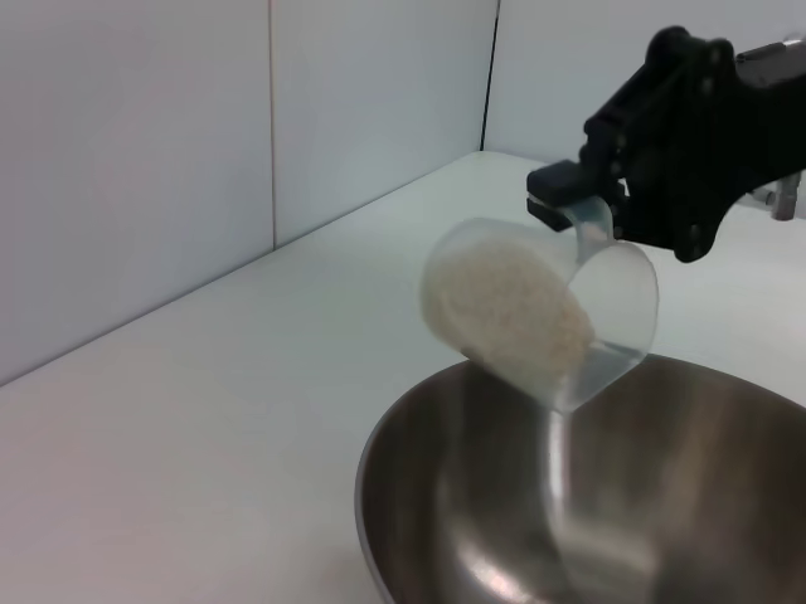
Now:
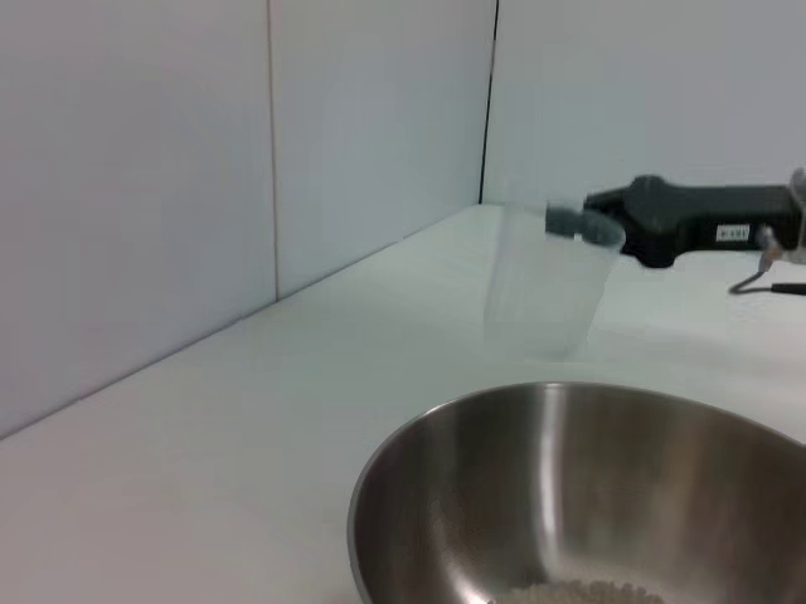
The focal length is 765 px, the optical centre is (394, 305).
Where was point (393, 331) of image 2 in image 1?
[394, 283]
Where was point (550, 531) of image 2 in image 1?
[558, 496]
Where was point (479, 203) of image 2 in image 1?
[480, 149]
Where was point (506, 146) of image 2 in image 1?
[512, 92]
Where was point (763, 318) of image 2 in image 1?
[771, 280]
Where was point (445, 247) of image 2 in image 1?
[446, 196]
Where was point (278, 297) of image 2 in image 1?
[276, 245]
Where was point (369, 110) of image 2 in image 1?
[374, 49]
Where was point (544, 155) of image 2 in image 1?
[551, 103]
